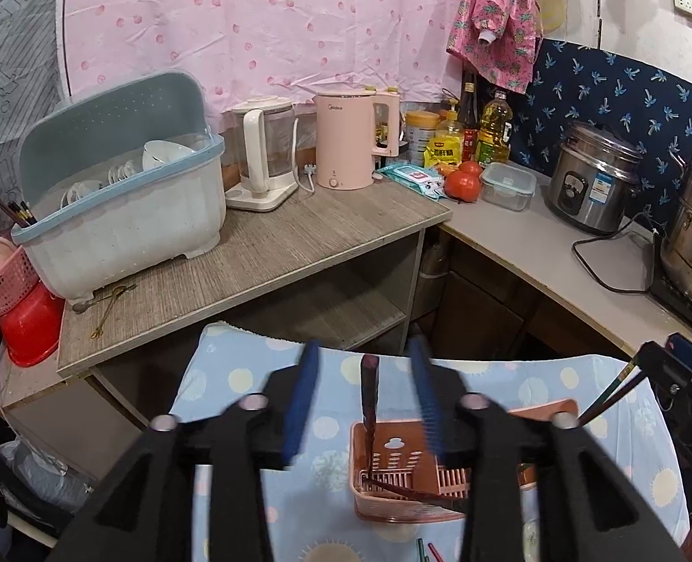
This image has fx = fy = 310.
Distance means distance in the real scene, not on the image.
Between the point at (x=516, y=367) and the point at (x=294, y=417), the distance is 385 millimetres.
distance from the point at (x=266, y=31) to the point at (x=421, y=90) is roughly 579 millimetres
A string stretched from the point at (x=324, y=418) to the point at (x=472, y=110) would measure 954 millimetres.
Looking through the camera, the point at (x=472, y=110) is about 816 millimetres away.
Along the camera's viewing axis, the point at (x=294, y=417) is 79 millimetres out.
